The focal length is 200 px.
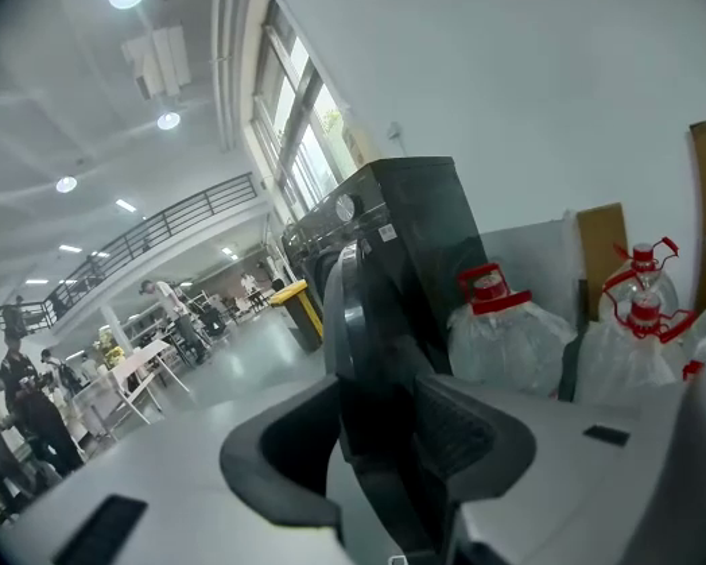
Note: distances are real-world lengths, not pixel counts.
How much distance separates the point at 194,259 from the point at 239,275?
1.332 meters

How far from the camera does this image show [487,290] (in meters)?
0.371

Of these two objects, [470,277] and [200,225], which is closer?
[470,277]

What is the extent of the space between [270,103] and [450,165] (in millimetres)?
4340

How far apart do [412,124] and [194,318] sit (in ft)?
18.017

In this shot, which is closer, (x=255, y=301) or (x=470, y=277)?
(x=470, y=277)

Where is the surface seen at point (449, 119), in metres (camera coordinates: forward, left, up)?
(0.795, -0.476, 0.841)

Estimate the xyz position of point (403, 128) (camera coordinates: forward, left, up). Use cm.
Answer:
(104.7, -29.4, 95.5)

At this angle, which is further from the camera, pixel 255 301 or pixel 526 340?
pixel 255 301

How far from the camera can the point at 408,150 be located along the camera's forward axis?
1109 millimetres

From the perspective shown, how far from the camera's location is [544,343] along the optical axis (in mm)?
273

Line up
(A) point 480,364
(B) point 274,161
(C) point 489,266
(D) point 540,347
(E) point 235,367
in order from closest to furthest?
(D) point 540,347 < (A) point 480,364 < (C) point 489,266 < (E) point 235,367 < (B) point 274,161

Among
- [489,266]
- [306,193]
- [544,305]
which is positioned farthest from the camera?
[306,193]

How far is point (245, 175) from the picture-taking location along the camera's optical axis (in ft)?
16.757

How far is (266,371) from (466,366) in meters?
1.918

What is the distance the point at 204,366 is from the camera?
9.594 ft

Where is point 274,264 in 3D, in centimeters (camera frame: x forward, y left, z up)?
(566.7, 224.9, 48.7)

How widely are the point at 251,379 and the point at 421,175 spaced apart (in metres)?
2.136

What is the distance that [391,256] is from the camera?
46.7cm

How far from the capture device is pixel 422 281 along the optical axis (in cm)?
45.3

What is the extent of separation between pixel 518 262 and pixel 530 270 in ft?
0.209

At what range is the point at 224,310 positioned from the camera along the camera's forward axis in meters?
5.338

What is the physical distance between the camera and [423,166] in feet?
1.691
